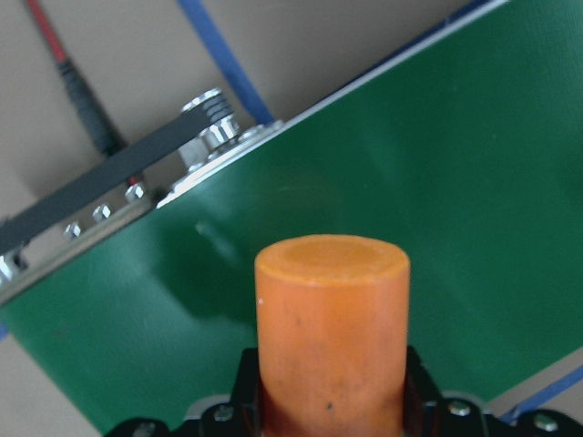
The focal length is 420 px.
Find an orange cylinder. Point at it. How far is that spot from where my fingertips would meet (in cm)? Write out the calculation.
Where the fingertips would meet: at (326, 371), depth ~ 16.0 cm
Orange cylinder: at (332, 291), depth ~ 11.3 cm
Forward = object depth - fingertip depth = 11.3 - 16.0 = -4.7 cm
Right of the fingertips ~ -0.2 cm
Down from the fingertips ~ -3.8 cm
Straight-line distance = sqrt(forward**2 + right**2 + down**2) = sqrt((-4.7)**2 + (-0.2)**2 + (-3.8)**2) = 6.0 cm
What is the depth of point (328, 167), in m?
0.163
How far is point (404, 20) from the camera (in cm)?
22.0
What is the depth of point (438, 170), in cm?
16.7
